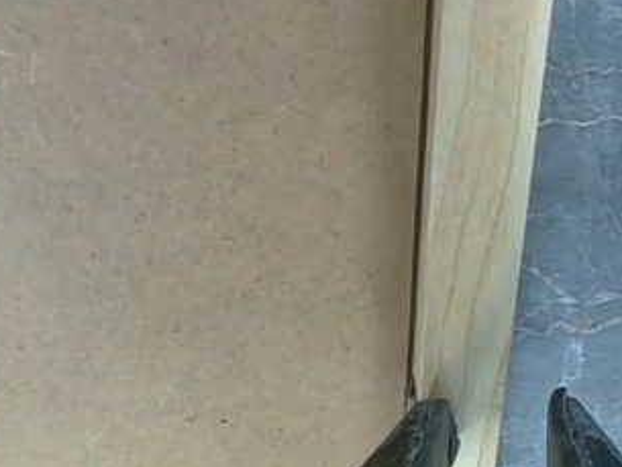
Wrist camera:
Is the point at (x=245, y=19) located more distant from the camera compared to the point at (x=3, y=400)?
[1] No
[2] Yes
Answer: 1
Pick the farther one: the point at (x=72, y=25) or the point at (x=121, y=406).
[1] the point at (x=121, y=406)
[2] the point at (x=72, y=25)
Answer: 1
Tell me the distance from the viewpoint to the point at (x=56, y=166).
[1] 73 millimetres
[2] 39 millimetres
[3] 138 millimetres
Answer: 3
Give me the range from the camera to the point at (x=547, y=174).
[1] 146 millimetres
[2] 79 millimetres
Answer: 1
